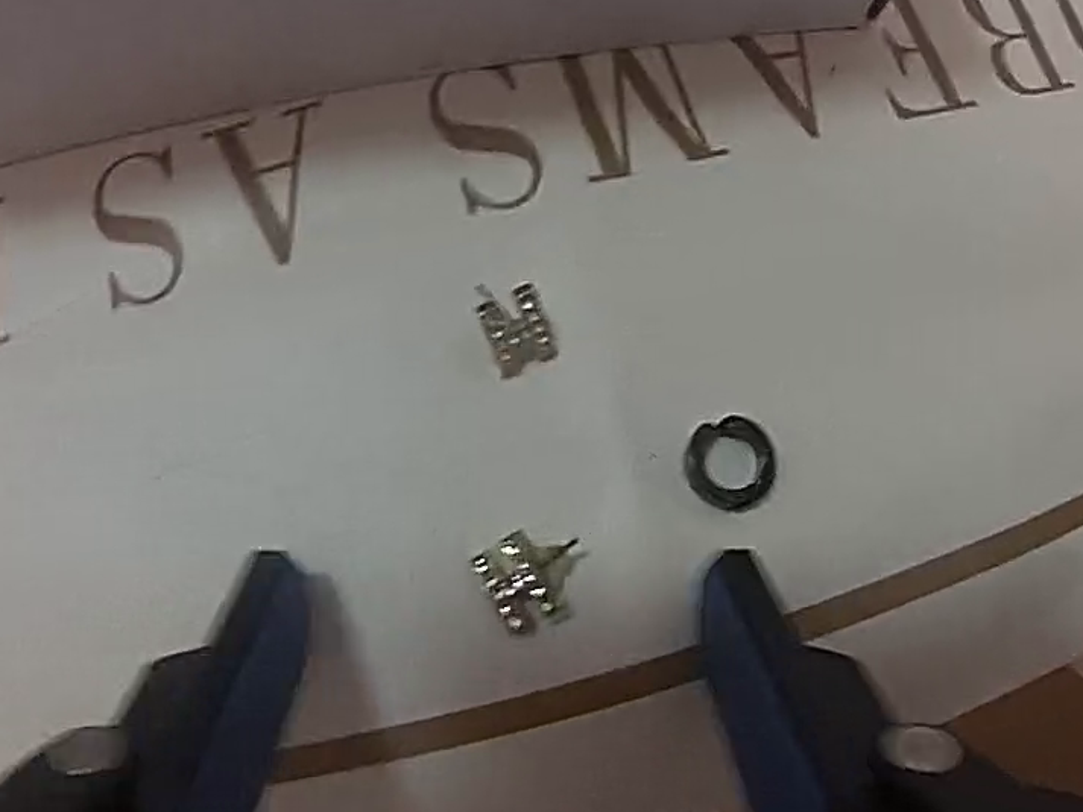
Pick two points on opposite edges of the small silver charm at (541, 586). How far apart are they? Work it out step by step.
Physical span ≈ 1.4 cm
Edges: (510, 534), (560, 618)
Span in pixels = √((560 − 510)² + (618 − 534)²) = 98 px
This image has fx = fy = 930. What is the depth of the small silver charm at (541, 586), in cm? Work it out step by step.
Distance from the camera = focal length × physical span / span in pixels = 930 × 1.4 / 98 = 13.3 cm
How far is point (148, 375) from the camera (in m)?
0.138
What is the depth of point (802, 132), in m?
0.150
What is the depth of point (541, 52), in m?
0.153
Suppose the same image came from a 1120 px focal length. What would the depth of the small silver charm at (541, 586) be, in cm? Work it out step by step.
Distance from the camera = focal length × physical span / span in pixels = 1120 × 1.4 / 98 = 16.0 cm
